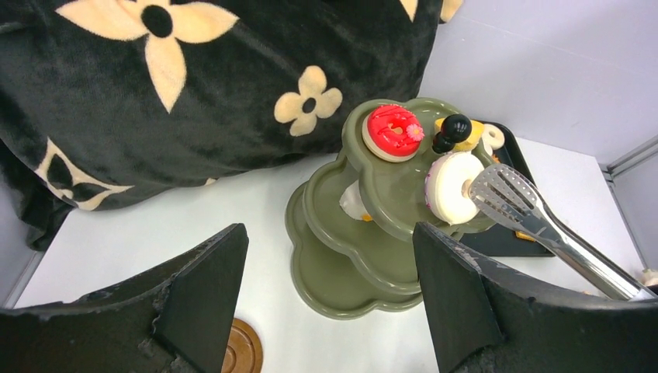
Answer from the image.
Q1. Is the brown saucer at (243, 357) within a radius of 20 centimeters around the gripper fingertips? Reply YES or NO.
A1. NO.

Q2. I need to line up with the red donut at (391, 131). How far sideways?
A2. Right: 6.4 centimeters.

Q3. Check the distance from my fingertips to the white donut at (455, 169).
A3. Roughly 20.4 centimeters.

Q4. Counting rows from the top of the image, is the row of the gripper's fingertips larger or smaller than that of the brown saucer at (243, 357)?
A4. Smaller.

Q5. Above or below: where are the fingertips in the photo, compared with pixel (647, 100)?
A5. Below.

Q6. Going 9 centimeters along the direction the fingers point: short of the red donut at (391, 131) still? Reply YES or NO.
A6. YES.

